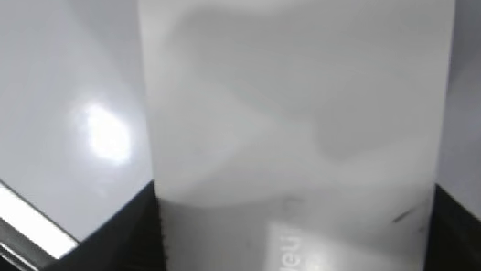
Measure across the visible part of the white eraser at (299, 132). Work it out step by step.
True size ≈ 6.0 cm
Edges: (150, 132), (441, 132)
Apparent size = 441 - 150 = 291 px
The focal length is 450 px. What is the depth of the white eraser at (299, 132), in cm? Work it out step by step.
Depth = focal length × true size / apparent size = 450 × 6.0 / 291 = 9.3 cm
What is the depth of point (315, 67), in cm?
8.8
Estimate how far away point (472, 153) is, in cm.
13.3
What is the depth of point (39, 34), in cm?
12.8
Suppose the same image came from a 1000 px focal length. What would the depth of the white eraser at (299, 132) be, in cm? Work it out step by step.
Depth = focal length × true size / apparent size = 1000 × 6.0 / 291 = 20.6 cm
